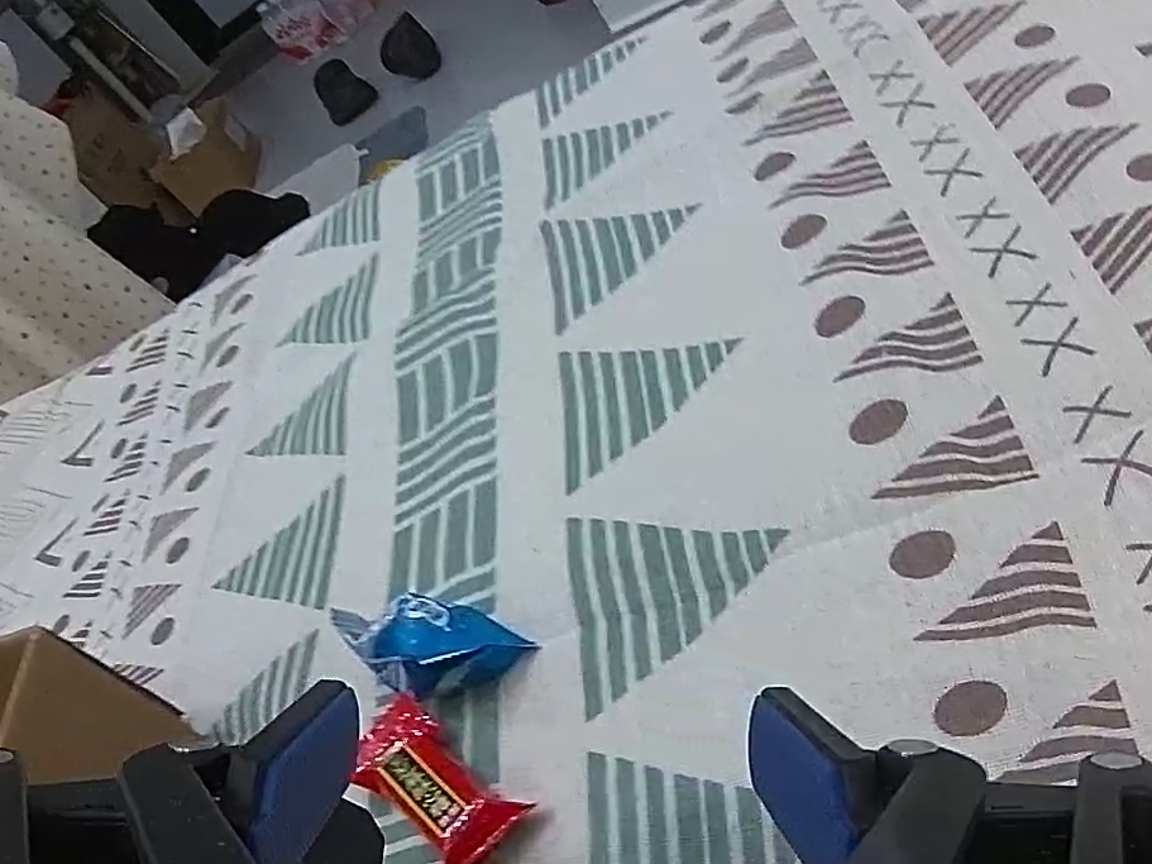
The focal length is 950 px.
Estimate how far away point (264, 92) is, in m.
2.43
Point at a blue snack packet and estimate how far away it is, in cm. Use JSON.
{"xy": [428, 647], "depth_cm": 28.2}
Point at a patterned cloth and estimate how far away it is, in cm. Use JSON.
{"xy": [1011, 327], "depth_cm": 25.7}
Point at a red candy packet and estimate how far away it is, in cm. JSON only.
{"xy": [406, 760], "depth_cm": 27.0}
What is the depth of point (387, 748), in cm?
27.8
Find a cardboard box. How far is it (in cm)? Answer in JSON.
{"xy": [223, 162], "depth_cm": 195.7}
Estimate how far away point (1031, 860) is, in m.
0.08
